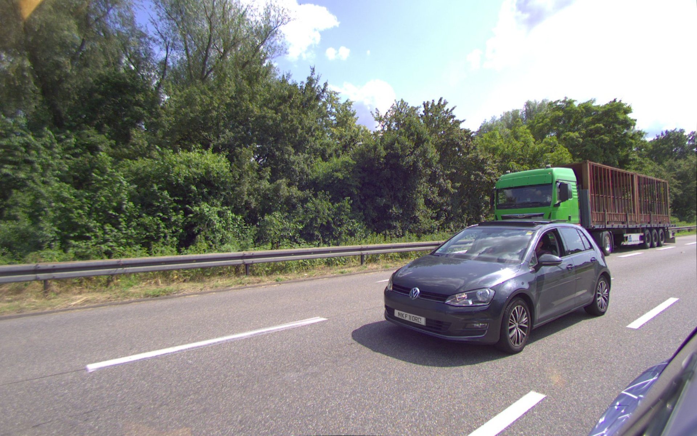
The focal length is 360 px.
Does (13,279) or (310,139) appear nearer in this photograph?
(13,279)

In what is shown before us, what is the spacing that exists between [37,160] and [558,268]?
769 inches

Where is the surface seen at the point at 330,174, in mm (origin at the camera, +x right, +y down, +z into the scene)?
(-643, -1830, 17230)

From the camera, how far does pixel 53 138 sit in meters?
17.7

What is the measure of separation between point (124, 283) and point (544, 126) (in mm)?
40262

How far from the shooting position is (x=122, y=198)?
10.8m

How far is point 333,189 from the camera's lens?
16421 millimetres

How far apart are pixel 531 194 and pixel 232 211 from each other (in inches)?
482

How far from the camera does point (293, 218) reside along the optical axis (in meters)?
14.8

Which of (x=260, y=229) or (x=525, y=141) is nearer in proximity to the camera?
(x=260, y=229)

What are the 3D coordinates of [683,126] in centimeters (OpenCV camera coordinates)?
(5242, -1300, 5567)

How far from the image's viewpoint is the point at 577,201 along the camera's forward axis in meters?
13.7

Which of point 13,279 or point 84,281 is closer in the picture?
point 13,279

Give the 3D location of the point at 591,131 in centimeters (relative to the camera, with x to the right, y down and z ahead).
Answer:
(2451, -786, 3566)

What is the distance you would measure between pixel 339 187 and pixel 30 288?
11229mm

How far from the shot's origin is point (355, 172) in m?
16.5

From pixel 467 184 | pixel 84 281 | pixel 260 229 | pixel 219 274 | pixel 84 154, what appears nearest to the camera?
pixel 84 281

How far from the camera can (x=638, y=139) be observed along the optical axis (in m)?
37.5

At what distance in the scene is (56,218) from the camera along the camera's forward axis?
1073 centimetres

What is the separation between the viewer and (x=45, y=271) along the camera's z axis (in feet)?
22.3

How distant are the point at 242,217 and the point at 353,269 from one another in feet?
18.9

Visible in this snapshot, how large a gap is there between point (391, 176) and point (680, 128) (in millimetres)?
64758

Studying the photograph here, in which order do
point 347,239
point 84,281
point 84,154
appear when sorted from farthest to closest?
point 84,154 > point 347,239 > point 84,281
